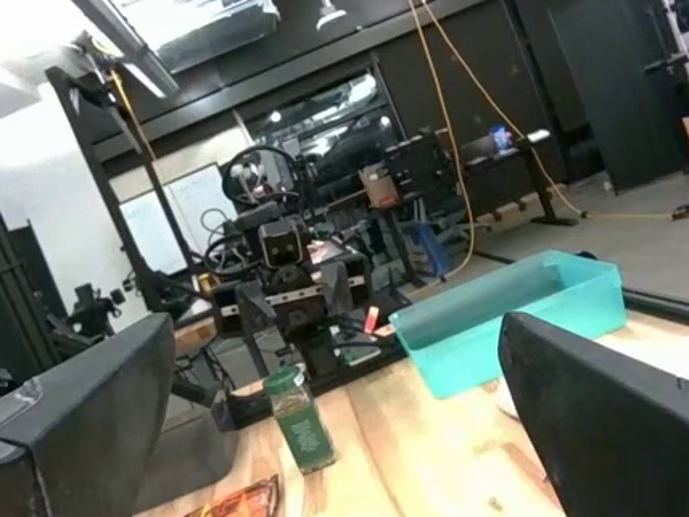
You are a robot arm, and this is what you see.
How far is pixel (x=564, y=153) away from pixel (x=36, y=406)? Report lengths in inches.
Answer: 208.7
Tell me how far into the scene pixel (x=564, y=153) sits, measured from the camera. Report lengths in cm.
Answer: 487.0
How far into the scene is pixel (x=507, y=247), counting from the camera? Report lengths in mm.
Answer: 4699
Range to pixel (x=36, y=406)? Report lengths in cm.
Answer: 6.3
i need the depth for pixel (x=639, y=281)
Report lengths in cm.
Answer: 301.3
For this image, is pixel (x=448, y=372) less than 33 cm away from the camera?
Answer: No.
